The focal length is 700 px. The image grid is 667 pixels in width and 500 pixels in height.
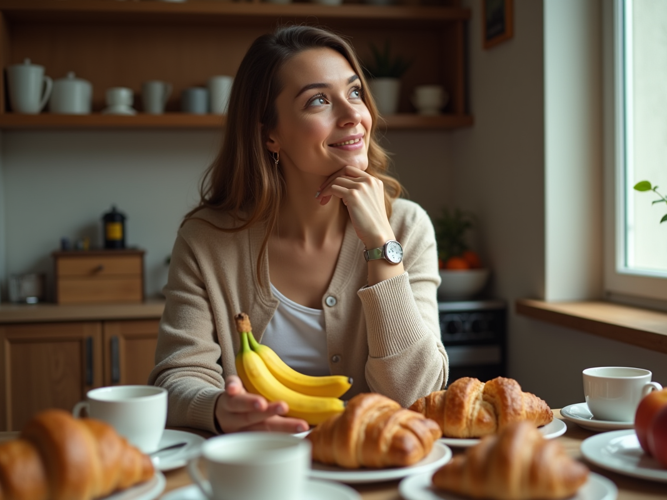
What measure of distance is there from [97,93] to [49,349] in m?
1.16

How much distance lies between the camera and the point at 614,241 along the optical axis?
241 cm

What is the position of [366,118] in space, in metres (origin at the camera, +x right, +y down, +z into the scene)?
(0.08, -0.31, 1.65)

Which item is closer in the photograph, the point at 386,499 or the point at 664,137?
the point at 386,499

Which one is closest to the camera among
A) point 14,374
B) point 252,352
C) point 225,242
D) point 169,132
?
point 252,352

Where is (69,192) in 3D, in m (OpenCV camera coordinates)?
(-1.19, -0.26, 3.17)

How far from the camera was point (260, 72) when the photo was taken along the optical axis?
67.4 inches

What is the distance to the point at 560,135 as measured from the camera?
245 cm

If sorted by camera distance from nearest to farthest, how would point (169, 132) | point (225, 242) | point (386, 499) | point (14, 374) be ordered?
point (386, 499), point (225, 242), point (14, 374), point (169, 132)

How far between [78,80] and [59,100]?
0.38 feet

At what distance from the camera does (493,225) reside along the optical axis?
9.57 feet

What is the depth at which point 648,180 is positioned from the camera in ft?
7.47

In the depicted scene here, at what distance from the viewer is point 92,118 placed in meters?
2.88

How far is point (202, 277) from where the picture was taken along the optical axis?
5.23 feet

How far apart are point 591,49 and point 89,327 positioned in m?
2.12

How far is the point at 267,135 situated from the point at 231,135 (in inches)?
3.6

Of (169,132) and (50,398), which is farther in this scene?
(169,132)

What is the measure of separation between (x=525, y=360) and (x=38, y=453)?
2.26 metres

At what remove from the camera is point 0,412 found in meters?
2.71

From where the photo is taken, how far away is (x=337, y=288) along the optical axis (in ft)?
5.33

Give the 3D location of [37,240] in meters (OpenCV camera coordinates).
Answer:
(-1.32, -0.04, 3.14)

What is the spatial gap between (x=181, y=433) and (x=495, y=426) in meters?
0.43

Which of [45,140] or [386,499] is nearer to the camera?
[386,499]
